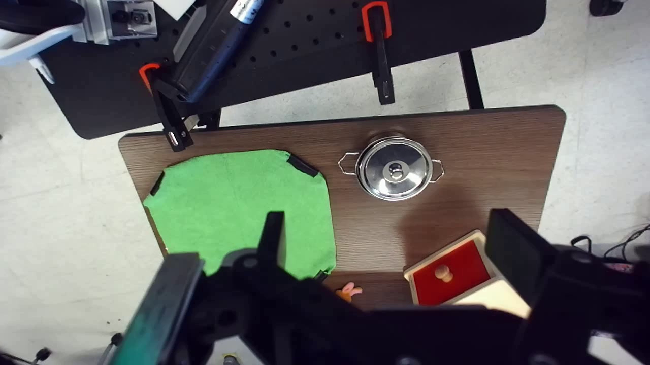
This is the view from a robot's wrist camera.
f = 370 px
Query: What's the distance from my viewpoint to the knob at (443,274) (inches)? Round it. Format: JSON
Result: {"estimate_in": 22}
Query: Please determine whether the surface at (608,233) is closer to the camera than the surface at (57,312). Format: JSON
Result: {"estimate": true}
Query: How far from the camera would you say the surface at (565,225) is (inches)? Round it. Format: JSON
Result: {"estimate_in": 54}
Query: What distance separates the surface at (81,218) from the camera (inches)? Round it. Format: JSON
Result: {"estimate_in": 61}
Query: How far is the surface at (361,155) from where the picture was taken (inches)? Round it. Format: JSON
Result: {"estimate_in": 20}
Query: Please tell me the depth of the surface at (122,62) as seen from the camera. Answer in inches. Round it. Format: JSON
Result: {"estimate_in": 18}
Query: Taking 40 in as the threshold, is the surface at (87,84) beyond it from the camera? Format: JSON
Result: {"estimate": false}
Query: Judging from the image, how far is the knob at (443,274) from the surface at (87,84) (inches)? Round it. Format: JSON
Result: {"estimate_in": 22}
